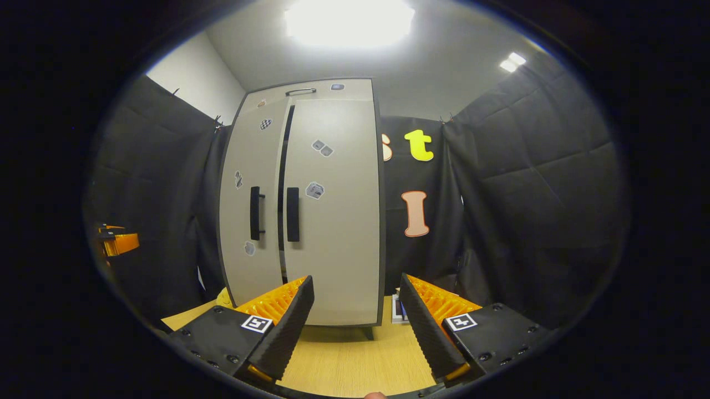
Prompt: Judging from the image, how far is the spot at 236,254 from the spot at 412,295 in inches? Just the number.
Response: 18.4

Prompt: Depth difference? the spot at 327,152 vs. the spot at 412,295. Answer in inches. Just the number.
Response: 12.0

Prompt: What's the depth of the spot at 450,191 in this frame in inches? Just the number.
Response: 40.5

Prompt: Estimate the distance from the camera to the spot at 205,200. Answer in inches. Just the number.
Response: 31.8

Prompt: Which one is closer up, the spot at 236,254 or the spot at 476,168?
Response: spot at 236,254

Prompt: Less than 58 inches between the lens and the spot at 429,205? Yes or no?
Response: Yes.

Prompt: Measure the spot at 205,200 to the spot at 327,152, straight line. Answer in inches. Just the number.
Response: 38.1

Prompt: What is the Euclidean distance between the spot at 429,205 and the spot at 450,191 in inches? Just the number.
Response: 7.3

